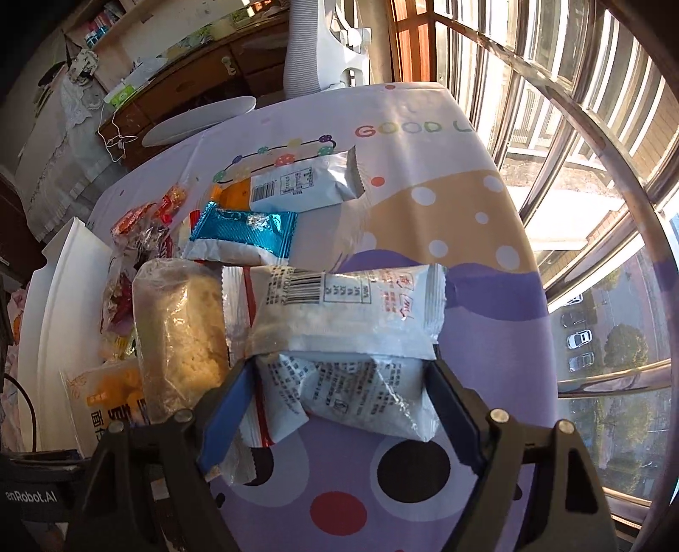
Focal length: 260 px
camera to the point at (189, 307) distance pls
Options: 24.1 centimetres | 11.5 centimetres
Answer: 11.5 centimetres
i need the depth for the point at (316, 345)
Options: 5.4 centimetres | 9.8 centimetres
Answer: 9.8 centimetres
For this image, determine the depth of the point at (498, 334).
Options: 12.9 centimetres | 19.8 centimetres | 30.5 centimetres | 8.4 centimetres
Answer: 12.9 centimetres
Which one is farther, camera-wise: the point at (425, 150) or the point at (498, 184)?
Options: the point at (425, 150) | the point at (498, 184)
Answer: the point at (425, 150)
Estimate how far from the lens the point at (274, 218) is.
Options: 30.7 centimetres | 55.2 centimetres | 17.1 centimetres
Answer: 17.1 centimetres
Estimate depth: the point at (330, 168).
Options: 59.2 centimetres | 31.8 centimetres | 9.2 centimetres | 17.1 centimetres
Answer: 17.1 centimetres
